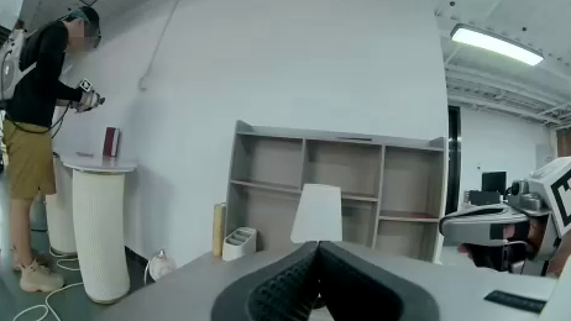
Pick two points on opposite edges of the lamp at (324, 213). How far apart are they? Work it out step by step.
Physical size ≈ 13.3 cm
Endpoints: (297, 213), (341, 213)
Apparent size = 341 − 297 = 44 px
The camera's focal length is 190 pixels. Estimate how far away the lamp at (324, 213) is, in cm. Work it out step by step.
Depth = focal length × physical size ÷ apparent size = 190 × 13.3 ÷ 44 = 57.4 cm
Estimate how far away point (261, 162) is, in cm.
90.5
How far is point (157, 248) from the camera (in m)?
0.946
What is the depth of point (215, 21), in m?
1.069
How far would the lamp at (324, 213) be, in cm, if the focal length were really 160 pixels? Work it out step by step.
Depth = focal length × physical size ÷ apparent size = 160 × 13.3 ÷ 44 = 48.4 cm
